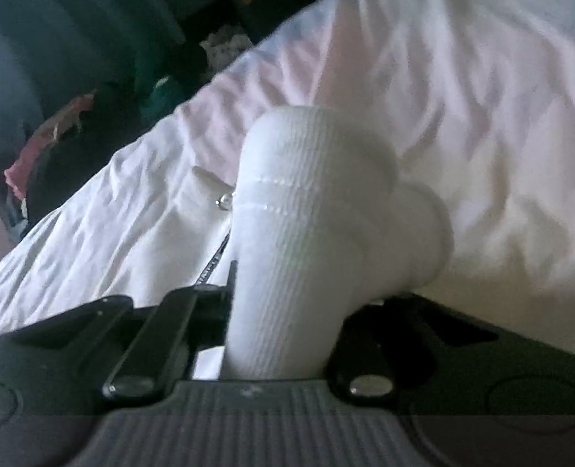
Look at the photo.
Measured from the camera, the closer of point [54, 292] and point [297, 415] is point [297, 415].
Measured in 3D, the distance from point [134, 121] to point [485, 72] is 91.9 cm.
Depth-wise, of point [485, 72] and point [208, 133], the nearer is point [485, 72].
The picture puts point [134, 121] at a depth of 99.1 cm.
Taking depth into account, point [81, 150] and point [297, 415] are 102.6 cm apart.
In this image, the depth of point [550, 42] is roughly 26.4 cm.
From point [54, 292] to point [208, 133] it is 24.2 cm.
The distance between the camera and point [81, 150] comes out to 91.3 cm.
